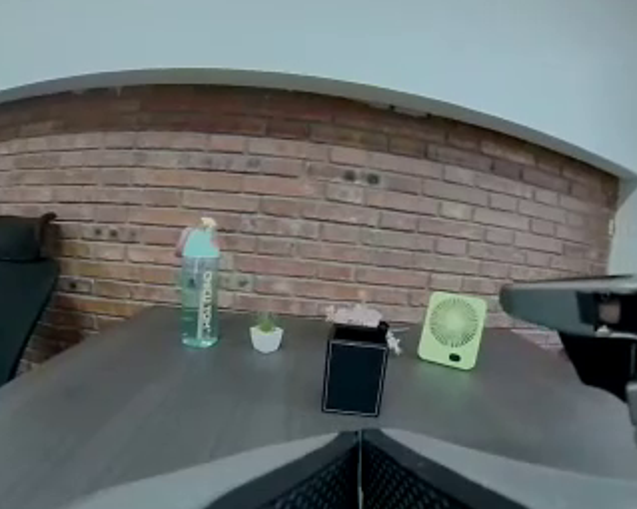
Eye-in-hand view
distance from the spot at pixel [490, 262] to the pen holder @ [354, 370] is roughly 77 centimetres
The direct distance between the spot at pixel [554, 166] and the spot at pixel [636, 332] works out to 114 centimetres.
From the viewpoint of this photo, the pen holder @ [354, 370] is 41 centimetres away.
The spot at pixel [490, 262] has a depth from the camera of 93 centimetres.
